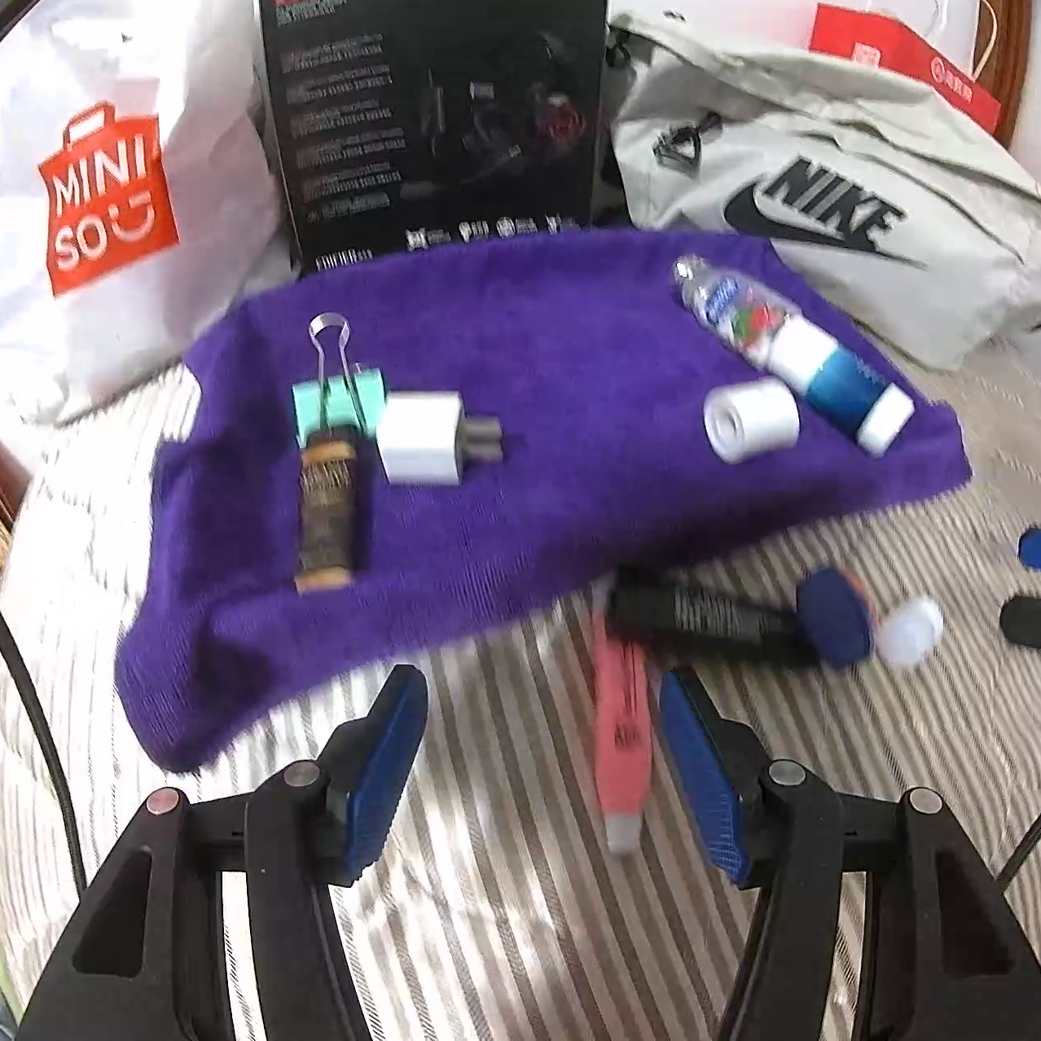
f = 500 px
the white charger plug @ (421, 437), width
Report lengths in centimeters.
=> 4.7 cm
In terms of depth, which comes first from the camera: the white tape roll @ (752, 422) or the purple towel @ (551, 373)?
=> the white tape roll
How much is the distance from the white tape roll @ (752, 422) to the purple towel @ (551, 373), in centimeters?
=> 9.7 cm
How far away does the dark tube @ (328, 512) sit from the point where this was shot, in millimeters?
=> 168 mm
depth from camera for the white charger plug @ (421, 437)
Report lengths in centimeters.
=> 17.0 cm
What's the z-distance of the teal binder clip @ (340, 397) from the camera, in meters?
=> 0.194 m
